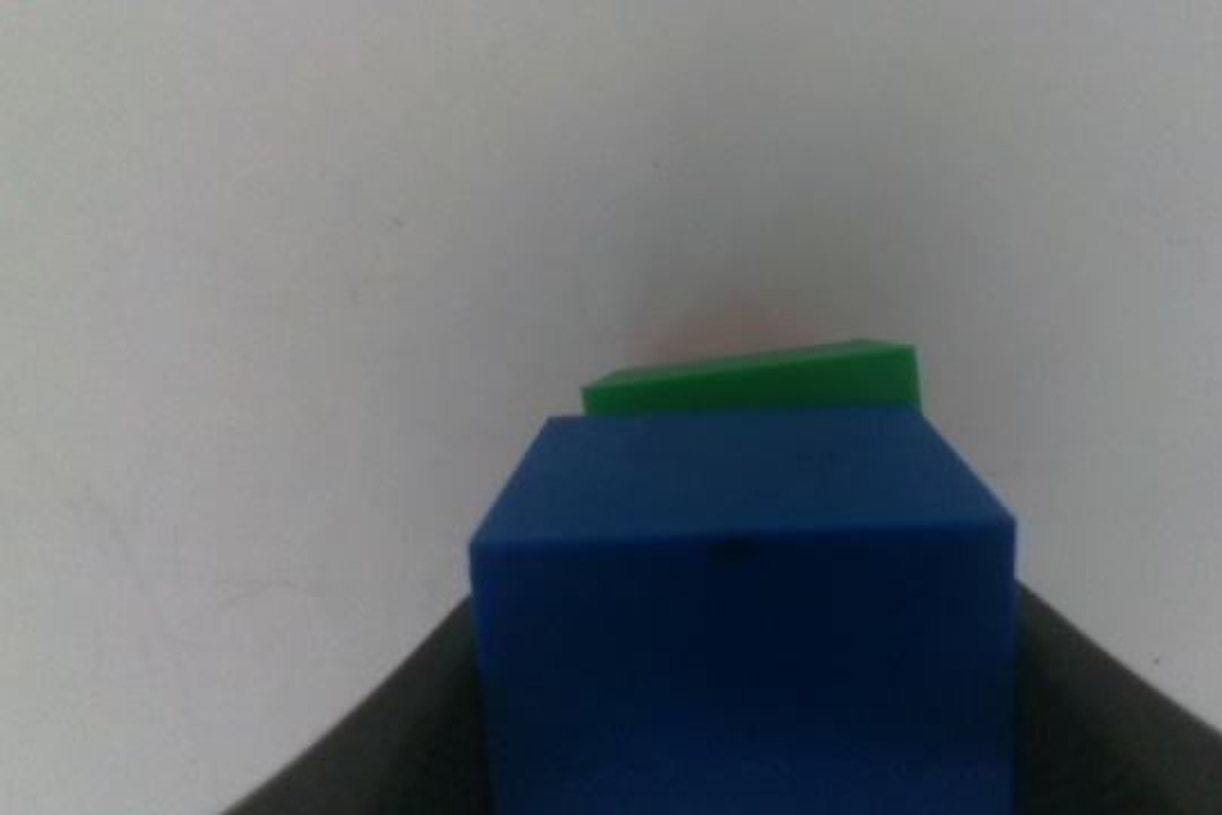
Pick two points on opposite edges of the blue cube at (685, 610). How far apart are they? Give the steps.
Physical size: about 5.7 cm
Edge pixels: (474, 610), (1014, 610)
Size in pixels = 1014 - 474 = 540 px
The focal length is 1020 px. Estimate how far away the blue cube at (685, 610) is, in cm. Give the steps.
Depth = focal length * physical size / size in pixels = 1020 * 5.7 / 540 = 10.8 cm
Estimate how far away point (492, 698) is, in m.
0.108
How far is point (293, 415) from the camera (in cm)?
24.8
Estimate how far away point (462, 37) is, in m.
0.242
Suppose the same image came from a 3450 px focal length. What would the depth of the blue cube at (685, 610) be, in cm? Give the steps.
Depth = focal length * physical size / size in pixels = 3450 * 5.7 / 540 = 36.4 cm
